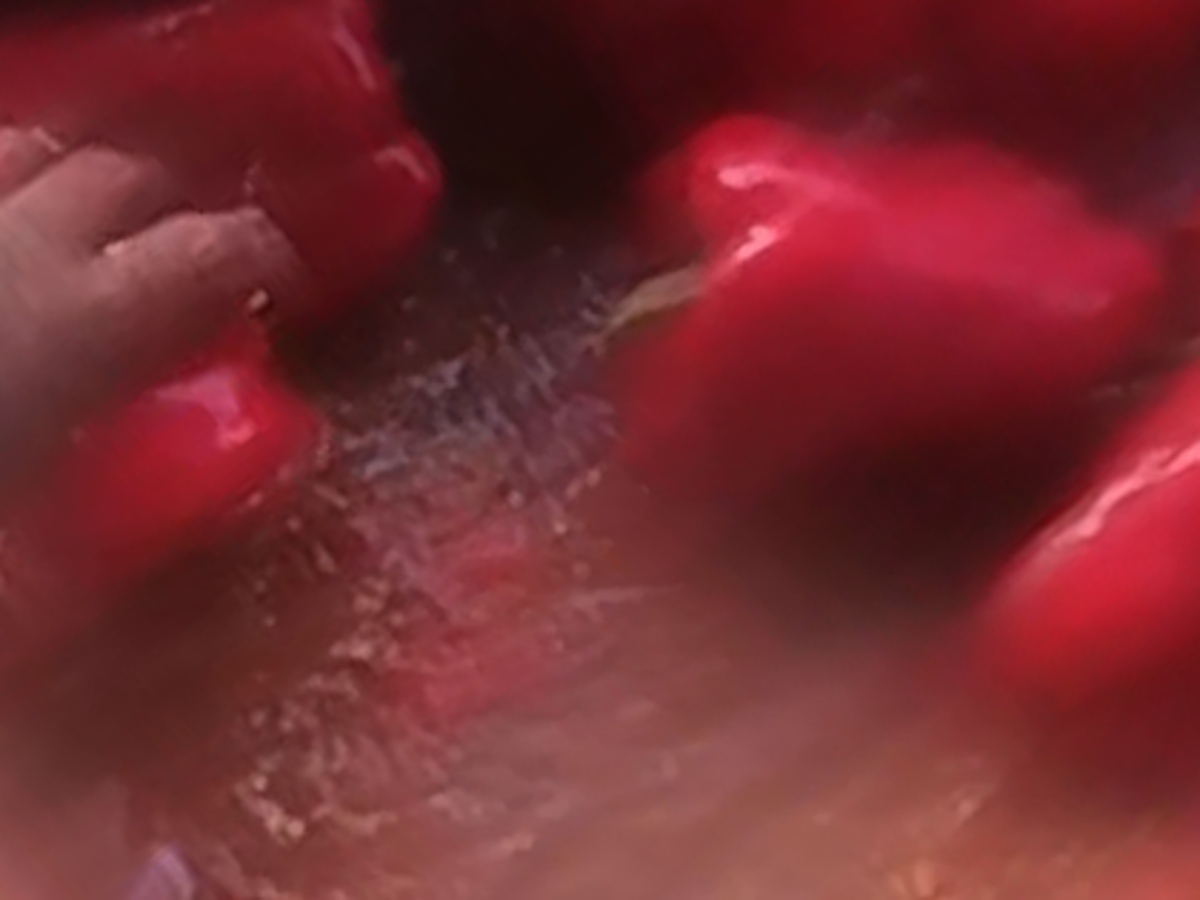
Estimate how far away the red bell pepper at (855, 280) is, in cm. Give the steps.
Edge pixels: (626, 344), (1141, 344)
True size ~ 12.1 cm
Apparent size = 1141 - 626 = 515 px
Focal length ~ 2190 px
Depth = focal length * true size / apparent size = 2190 * 12.1 / 515 = 51.5 cm
